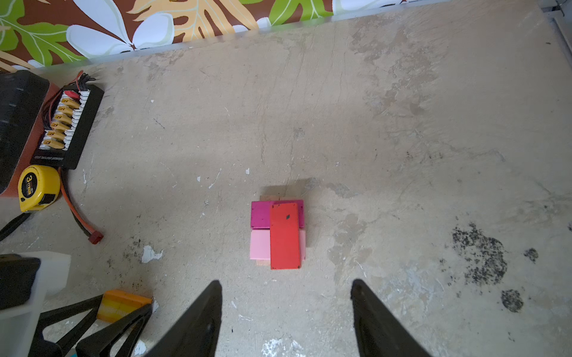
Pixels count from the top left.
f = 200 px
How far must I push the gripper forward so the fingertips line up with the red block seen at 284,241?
roughly 9.1 centimeters
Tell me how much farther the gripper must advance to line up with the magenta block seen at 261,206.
roughly 12.9 centimeters
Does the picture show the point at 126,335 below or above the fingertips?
below
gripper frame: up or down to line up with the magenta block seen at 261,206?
down
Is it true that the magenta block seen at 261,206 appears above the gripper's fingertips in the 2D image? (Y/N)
Y
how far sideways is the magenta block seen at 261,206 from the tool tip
left by 2.5 centimeters
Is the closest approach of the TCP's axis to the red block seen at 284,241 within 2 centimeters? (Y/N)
N
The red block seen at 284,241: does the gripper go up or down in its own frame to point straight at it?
down
